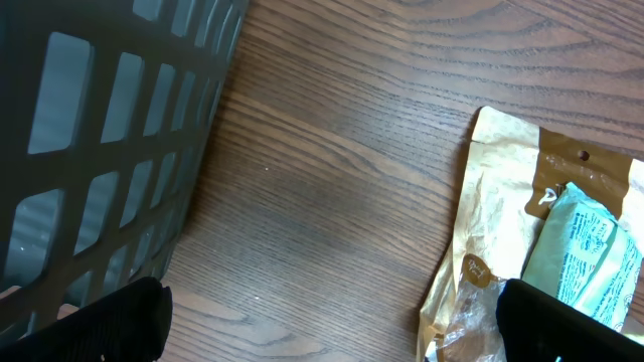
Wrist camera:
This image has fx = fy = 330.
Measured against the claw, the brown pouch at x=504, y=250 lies right.
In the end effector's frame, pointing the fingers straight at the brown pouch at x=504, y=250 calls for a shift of 118 mm right and 60 mm down.
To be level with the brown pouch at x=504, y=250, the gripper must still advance 99 mm.
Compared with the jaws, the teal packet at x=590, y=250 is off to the right.
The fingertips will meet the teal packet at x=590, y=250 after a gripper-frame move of 160 mm right, 49 mm down and 85 mm forward.
